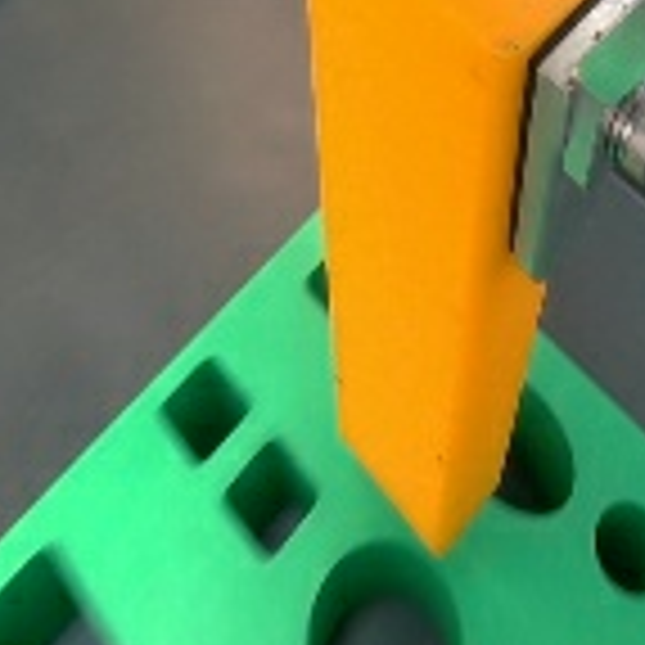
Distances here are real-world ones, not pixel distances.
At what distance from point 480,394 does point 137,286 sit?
0.812 feet

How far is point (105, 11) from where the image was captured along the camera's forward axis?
463 mm

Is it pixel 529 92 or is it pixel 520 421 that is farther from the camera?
pixel 520 421

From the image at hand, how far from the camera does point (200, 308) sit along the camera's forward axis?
0.363 metres

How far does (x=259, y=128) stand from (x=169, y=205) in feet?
0.203

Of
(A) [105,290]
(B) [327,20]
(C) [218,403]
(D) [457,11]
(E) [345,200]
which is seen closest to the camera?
(D) [457,11]

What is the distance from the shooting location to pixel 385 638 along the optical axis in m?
0.289

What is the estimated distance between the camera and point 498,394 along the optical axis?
6.84 inches

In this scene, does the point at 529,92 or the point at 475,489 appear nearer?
the point at 529,92

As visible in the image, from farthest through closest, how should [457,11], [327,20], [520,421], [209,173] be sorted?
[209,173] > [520,421] > [327,20] > [457,11]

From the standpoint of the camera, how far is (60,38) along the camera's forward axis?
45.5cm

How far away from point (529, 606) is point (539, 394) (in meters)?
0.063

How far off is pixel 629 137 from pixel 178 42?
0.389 m

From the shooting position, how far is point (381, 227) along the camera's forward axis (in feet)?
0.483

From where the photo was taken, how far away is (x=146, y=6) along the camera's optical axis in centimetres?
46.2

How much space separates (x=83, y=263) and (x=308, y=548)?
191 mm

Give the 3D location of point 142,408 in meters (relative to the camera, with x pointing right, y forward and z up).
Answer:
(-0.069, 0.286, -0.025)

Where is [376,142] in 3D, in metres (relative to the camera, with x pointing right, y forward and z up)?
(0.011, 0.134, 0.026)

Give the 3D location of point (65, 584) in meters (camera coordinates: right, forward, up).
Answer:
(-0.098, 0.288, -0.075)

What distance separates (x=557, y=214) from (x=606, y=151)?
16 mm

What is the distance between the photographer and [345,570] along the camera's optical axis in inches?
10.34

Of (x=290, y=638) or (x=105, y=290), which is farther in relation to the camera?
(x=105, y=290)

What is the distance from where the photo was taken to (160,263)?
37.7cm
